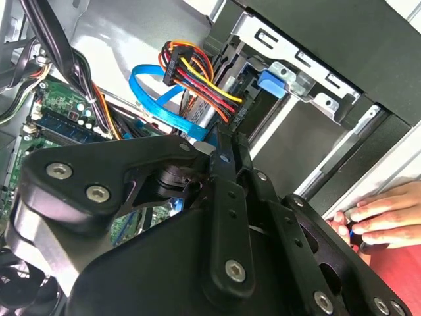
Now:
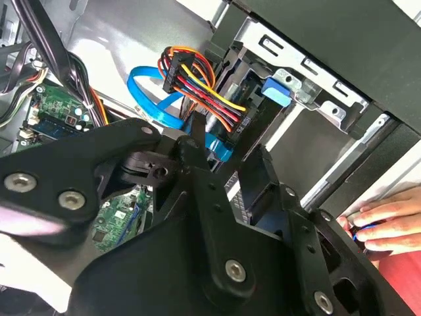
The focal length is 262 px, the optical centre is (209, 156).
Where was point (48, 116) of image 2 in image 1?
[51, 112]
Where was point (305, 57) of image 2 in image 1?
[299, 50]
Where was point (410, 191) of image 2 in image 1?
[406, 186]
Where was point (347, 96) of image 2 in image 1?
[339, 88]
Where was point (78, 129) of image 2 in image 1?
[80, 124]
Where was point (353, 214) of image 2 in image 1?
[350, 210]
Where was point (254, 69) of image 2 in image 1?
[251, 62]
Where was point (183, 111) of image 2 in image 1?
[183, 106]
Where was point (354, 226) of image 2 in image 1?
[351, 221]
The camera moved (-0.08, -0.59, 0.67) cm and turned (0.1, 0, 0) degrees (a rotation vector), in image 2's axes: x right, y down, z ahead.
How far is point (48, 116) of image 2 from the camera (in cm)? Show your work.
Match in image 1: (51, 112)
Lens distortion: small
Corrected for the turn = (51, 112) rotated by (-0.1, 0, 0) degrees = (51, 112)
Disparity in y = 112 - 116 = -4 px, too small to triangulate
Estimated depth ≈ 28.8 cm
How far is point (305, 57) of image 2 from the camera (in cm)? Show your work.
Match in image 1: (299, 50)
Lens distortion: small
Corrected for the turn = (299, 50) rotated by (-0.1, 0, 0) degrees = (299, 51)
Disparity in x = 299 - 305 = -6 px, too small to triangulate
Estimated depth ≈ 12.6 cm
